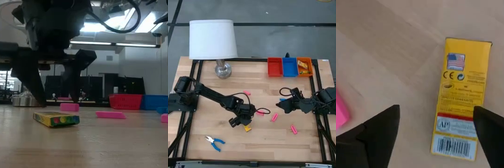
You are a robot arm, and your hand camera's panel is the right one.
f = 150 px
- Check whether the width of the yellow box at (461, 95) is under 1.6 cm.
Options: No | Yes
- No
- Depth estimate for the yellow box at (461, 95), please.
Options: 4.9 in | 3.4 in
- 4.9 in
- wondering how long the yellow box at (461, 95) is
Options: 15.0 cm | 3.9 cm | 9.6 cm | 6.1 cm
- 9.6 cm
